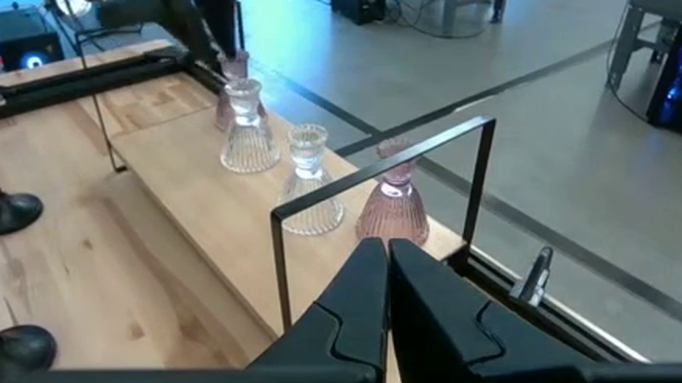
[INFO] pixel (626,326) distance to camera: 1.594 m
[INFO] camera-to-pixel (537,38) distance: 3.696 m
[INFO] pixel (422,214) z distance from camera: 0.469 m
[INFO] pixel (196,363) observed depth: 0.414 m
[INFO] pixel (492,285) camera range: 0.479 m
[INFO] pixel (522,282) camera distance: 0.466 m
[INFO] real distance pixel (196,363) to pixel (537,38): 3.856 m
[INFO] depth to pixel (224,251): 0.460 m
